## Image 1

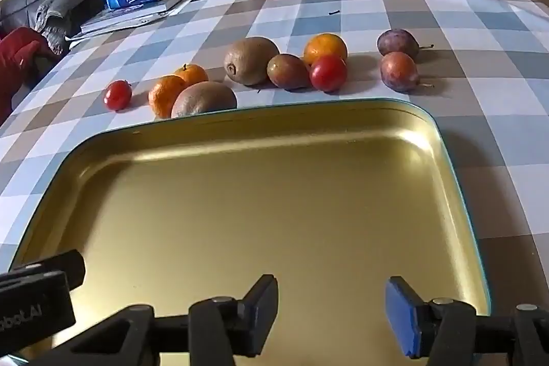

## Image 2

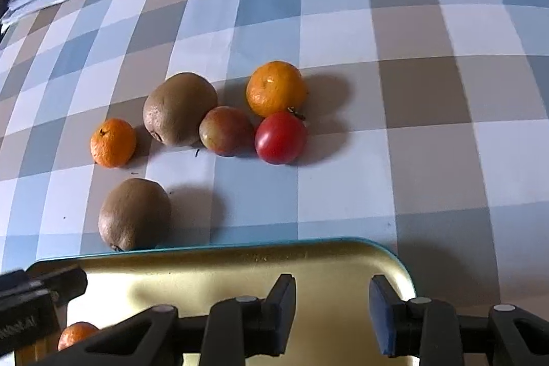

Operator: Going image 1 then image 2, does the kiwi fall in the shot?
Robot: yes
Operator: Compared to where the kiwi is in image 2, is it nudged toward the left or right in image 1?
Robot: right
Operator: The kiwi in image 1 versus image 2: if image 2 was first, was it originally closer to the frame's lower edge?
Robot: yes
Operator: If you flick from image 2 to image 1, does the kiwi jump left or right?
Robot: right
